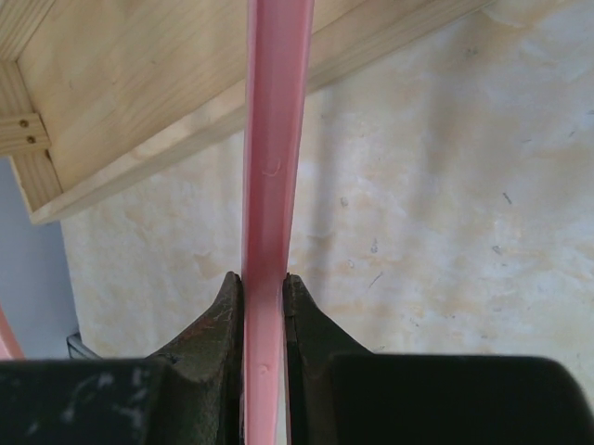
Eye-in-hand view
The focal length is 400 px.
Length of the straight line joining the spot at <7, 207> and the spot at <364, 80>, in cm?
Approximately 55.8 centimeters

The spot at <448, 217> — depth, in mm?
Approximately 249 millimeters

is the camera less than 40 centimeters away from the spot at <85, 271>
No

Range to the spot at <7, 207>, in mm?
Approximately 563 millimeters

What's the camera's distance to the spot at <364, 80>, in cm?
Approximately 25.9 centimeters

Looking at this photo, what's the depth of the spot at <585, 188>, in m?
Approximately 0.206 meters

